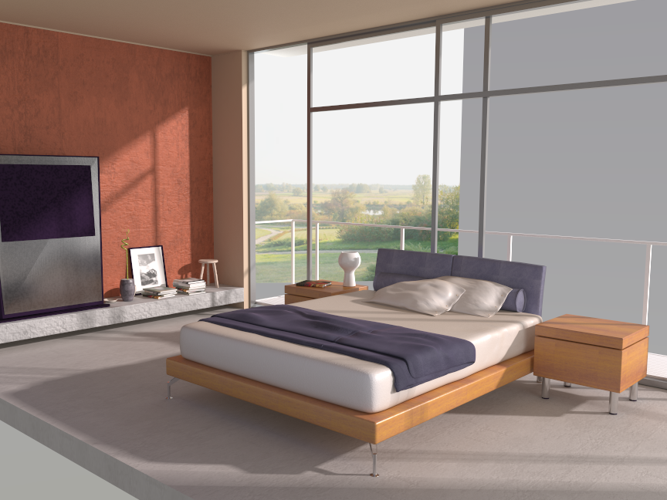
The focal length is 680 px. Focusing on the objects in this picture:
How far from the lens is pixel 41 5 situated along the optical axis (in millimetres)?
6048

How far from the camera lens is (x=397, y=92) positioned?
25.7 m

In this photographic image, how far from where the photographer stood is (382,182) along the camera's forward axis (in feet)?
85.0

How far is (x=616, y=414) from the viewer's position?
4849 mm

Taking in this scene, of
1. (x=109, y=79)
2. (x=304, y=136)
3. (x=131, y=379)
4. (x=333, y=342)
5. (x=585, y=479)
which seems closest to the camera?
(x=585, y=479)

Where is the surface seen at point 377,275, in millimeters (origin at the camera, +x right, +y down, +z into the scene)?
(416, 243, 6451)

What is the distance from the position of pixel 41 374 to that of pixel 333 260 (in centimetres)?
2045

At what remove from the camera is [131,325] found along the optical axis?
24.8 feet

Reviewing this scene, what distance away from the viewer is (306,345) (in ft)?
14.4

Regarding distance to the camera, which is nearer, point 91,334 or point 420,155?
point 91,334

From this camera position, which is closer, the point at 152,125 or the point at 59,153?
the point at 59,153

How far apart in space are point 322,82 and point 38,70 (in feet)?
62.0

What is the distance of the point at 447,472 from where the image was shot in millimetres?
3861

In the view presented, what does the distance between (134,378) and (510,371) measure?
2.97m

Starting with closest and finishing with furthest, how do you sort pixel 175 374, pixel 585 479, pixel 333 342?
1. pixel 585 479
2. pixel 333 342
3. pixel 175 374

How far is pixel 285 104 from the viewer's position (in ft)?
82.1

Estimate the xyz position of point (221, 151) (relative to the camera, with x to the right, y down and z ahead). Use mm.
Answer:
(-1403, -1238, 8579)

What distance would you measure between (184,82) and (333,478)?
589cm

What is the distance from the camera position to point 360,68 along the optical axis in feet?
83.1

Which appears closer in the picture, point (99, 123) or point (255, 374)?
point (255, 374)

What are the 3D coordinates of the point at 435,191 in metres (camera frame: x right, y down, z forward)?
(0.99, -0.56, 6.67)

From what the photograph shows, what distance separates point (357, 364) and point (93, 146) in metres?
4.80

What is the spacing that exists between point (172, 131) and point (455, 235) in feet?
64.2
